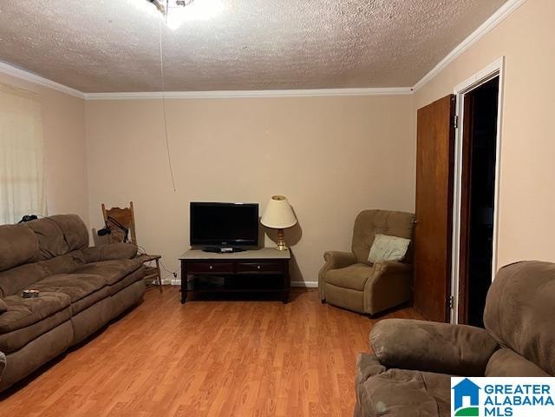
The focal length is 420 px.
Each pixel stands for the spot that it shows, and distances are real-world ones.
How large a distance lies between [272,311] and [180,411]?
1.92 metres

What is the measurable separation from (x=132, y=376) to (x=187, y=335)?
0.79 meters

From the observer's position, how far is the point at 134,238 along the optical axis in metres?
5.20

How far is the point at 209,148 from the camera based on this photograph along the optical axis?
5.13 meters

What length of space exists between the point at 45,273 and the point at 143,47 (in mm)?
2140

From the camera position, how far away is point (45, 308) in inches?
115

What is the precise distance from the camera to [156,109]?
5121 mm

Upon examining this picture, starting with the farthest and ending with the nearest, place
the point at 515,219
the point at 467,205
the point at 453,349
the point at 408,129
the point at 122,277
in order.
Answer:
the point at 408,129
the point at 122,277
the point at 467,205
the point at 515,219
the point at 453,349

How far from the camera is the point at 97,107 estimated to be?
204 inches

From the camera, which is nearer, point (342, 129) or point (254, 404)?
point (254, 404)

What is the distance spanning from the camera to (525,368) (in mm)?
1677

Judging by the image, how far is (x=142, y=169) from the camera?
521cm

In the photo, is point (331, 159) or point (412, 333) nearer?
point (412, 333)

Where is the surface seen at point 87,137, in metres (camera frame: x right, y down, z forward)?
(-2.36, -0.88, 5.23)

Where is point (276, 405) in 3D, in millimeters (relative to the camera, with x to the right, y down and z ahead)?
(-8, 1177, 2527)

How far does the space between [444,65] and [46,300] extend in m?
3.72

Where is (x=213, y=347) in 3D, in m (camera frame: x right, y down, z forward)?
(-0.52, 1.12, 3.41)

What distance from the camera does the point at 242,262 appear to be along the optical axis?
453cm

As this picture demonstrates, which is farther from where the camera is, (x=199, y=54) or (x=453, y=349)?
(x=199, y=54)

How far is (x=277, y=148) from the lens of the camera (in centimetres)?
507

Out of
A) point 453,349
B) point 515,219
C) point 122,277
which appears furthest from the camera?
point 122,277

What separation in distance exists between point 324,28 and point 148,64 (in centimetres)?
173

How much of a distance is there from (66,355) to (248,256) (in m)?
1.96
